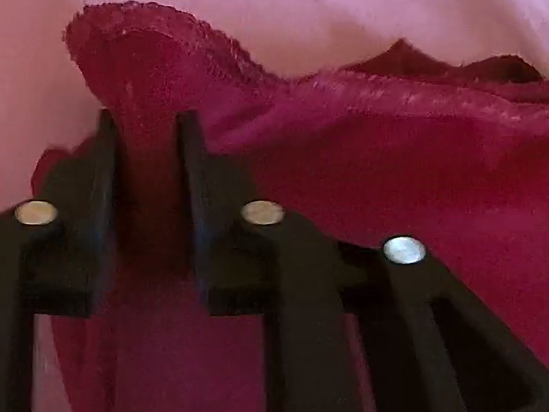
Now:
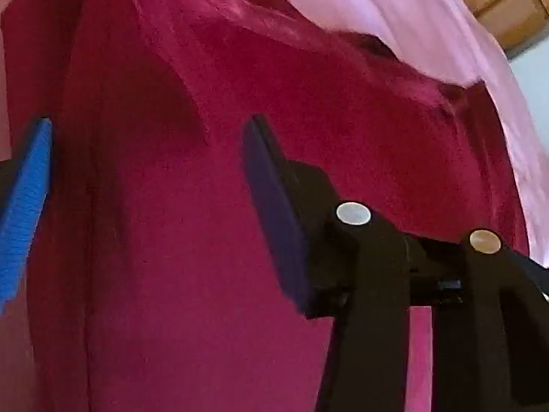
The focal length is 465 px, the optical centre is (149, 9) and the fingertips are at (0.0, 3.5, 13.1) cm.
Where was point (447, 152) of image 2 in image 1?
out of view
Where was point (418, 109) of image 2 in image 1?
out of view
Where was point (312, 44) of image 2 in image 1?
[434, 105]
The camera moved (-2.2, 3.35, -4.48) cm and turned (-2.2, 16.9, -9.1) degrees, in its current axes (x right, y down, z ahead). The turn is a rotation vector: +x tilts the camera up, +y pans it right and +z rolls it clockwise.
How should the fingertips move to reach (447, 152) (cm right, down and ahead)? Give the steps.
Same point in image 1: out of view, so can't triangulate
Depth by eye ≈ 27.2 cm
Right of the camera ≈ 21.5 cm
Down from the camera ≈ 10.4 cm
Offset = (right, down, depth) - fingertips = (21.5, 10.4, 27.2) - (0.0, 3.5, 13.1) = (21.5, 6.9, 14.1) cm
If I closed now, would that point be between the fingertips? no
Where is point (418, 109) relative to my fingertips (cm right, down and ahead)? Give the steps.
Same point in image 1: out of view, so can't triangulate
Depth by eye ≈ 27.1 cm
Right of the camera ≈ 18.2 cm
Down from the camera ≈ 6.8 cm
Offset = (right, down, depth) - fingertips = (18.2, 6.8, 27.1) - (0.0, 3.5, 13.1) = (18.2, 3.3, 14.0) cm
If I closed now, would that point be between the fingertips? no
